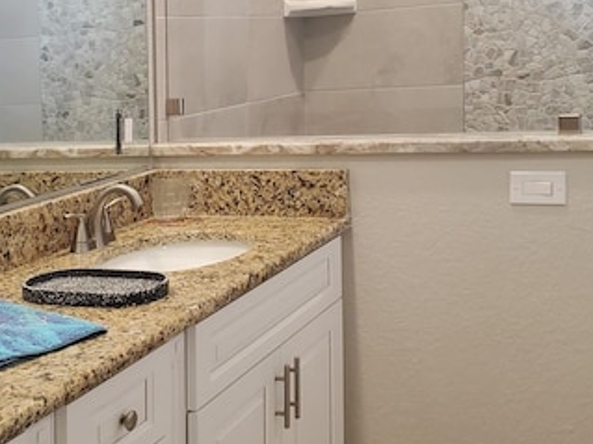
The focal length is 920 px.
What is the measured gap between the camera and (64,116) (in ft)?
7.29

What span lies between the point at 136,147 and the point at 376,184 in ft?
2.22

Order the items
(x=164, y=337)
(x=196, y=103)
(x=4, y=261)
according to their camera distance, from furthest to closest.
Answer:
(x=196, y=103)
(x=4, y=261)
(x=164, y=337)

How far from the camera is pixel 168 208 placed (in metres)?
2.50

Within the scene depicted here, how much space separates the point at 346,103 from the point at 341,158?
35cm

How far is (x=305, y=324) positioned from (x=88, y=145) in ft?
2.38

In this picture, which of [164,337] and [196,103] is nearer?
[164,337]

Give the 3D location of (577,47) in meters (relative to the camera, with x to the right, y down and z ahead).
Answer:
(0.73, -0.45, 2.34)

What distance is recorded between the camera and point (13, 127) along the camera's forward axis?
2023 mm

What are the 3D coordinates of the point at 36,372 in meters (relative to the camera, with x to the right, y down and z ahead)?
(-0.35, 0.20, 1.26)

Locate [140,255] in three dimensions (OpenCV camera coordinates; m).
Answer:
(-0.37, 0.08, 2.19)

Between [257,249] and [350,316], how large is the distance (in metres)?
0.50

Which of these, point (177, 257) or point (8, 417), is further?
point (177, 257)

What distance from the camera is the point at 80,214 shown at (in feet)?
7.13

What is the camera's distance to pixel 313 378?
216 cm

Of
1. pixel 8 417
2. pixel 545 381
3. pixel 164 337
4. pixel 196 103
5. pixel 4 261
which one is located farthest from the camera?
pixel 196 103

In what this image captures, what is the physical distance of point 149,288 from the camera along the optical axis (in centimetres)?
162

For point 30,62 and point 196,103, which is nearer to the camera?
point 30,62

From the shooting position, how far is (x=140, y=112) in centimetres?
254

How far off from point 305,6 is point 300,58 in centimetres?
17

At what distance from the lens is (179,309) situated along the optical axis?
5.14ft

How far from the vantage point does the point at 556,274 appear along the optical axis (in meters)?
2.22

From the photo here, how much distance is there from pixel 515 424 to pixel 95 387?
1328 millimetres
